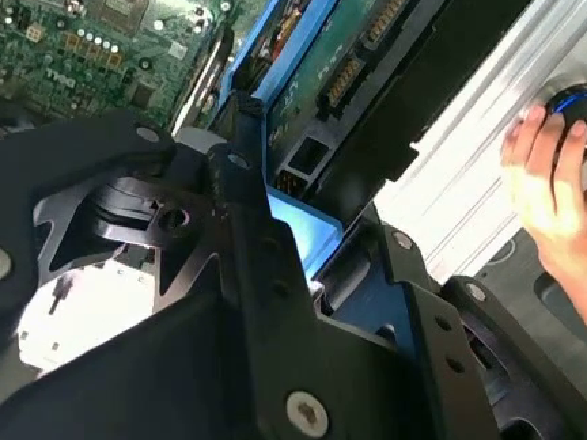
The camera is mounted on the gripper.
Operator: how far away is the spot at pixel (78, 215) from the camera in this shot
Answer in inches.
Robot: about 4 inches
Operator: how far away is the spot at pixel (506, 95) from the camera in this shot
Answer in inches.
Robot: about 19 inches
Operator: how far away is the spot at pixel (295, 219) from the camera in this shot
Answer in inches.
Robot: about 5 inches
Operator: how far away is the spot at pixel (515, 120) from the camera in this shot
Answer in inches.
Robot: about 20 inches
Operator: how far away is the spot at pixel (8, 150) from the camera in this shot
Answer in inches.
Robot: about 3 inches
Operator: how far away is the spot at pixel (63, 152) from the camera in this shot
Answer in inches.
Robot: about 3 inches
